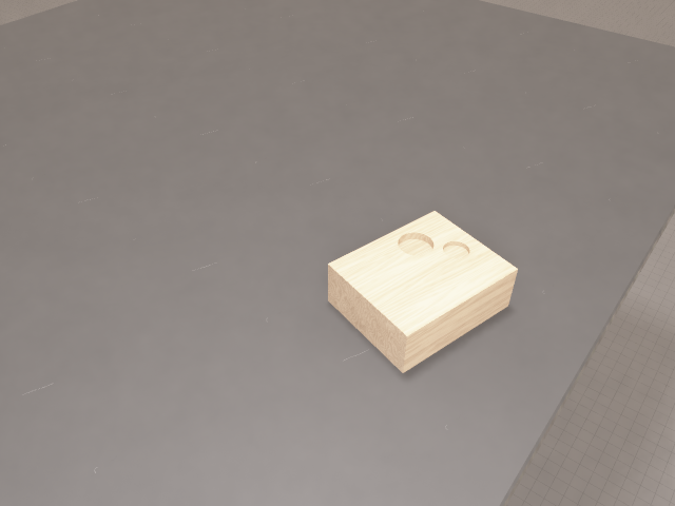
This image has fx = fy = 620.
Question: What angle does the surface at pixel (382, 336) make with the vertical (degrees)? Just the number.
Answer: 0

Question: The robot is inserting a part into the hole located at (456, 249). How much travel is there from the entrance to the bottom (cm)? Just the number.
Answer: 0.5

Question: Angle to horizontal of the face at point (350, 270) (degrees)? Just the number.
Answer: 0

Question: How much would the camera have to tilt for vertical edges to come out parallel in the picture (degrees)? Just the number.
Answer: 41

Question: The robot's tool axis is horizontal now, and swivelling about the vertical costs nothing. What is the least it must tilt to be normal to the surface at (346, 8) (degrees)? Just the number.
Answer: 90

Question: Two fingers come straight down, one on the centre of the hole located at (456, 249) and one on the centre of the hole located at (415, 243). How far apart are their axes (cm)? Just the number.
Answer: 3.9

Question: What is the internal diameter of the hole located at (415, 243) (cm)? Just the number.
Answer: 3.5

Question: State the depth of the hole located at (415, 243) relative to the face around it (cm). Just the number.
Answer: 0.8

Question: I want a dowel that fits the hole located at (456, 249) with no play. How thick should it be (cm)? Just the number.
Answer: 2.6

